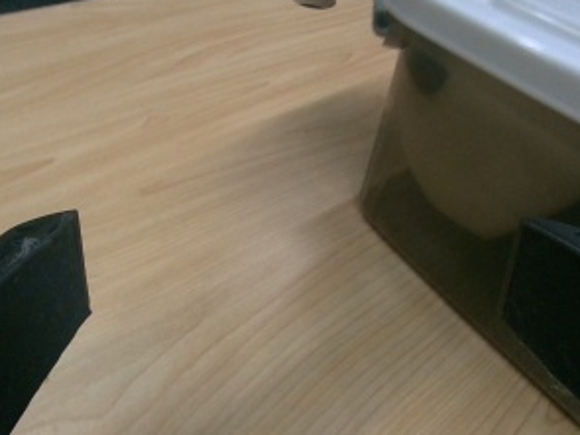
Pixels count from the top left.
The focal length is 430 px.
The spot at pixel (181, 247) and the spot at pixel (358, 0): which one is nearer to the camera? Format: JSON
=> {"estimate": "spot at pixel (181, 247)"}
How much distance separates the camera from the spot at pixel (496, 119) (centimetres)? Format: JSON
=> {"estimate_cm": 18}
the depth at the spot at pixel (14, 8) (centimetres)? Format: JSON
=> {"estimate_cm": 147}
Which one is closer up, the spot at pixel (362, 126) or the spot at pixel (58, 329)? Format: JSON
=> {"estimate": "spot at pixel (58, 329)"}
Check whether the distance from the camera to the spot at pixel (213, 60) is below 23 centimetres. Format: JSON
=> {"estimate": false}
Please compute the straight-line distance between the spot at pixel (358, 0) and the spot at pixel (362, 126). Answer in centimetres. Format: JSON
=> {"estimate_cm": 22}
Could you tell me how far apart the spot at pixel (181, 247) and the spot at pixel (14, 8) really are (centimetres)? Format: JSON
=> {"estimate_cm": 174}
